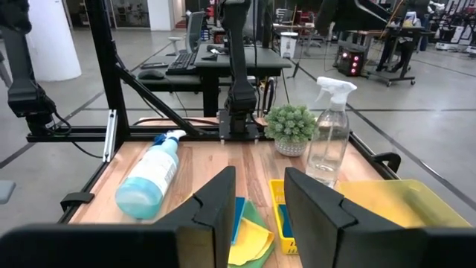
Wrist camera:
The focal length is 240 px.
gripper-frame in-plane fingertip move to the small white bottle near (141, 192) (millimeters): 194 left; 207 down
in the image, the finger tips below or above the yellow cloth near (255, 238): above
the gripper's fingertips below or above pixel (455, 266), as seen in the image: above
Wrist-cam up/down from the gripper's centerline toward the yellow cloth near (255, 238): down
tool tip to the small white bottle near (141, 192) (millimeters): 410
